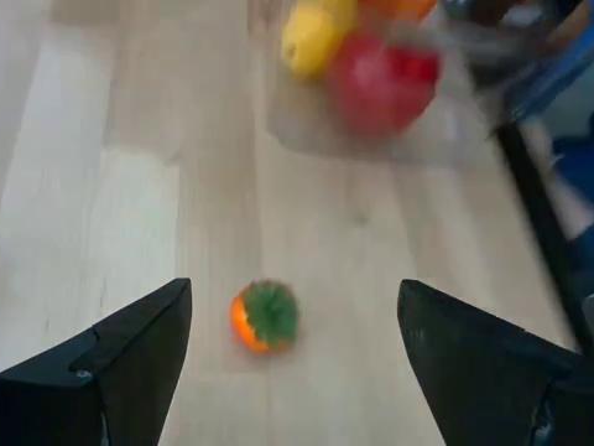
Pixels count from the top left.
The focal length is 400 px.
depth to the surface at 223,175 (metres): 0.242
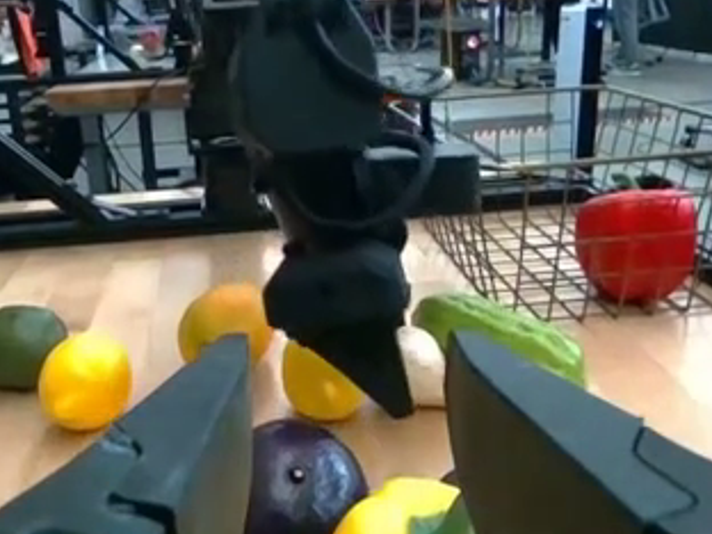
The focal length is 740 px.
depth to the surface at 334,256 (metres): 0.331
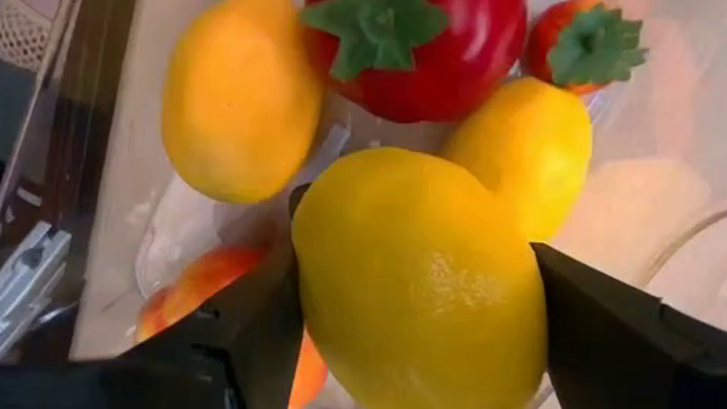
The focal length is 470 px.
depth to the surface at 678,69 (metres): 0.175
